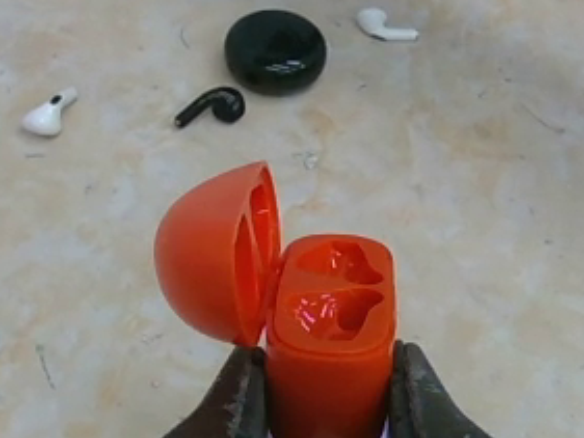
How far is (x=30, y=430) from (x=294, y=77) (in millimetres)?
195

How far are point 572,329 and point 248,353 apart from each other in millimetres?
232

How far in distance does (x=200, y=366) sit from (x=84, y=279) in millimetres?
60

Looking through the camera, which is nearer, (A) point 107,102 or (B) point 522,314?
(B) point 522,314

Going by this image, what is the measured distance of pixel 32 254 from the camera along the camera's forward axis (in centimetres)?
32.3

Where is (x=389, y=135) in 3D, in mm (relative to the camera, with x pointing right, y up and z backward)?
(46, 39, -383)

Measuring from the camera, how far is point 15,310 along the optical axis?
12.06 inches

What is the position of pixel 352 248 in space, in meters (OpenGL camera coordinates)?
(0.011, -0.005, -0.146)

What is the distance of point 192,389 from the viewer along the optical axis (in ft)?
0.957

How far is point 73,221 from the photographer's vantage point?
335 millimetres

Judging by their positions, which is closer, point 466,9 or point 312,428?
point 312,428

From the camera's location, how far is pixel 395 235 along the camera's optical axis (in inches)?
13.57

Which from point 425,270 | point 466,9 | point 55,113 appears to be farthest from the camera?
point 466,9

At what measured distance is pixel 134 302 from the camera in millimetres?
313

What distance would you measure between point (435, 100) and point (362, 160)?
5.9 cm

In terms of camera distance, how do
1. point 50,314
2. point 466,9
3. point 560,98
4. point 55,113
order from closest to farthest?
point 50,314, point 55,113, point 560,98, point 466,9

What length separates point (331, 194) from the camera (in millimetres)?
357

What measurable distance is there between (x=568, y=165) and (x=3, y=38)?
0.911ft

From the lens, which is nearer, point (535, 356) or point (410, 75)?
point (535, 356)

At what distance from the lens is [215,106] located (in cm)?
37.5

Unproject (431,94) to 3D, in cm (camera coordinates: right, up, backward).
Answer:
(6.9, 6.2, -40.4)

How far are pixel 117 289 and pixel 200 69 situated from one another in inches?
5.21

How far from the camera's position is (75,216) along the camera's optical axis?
33.7 cm
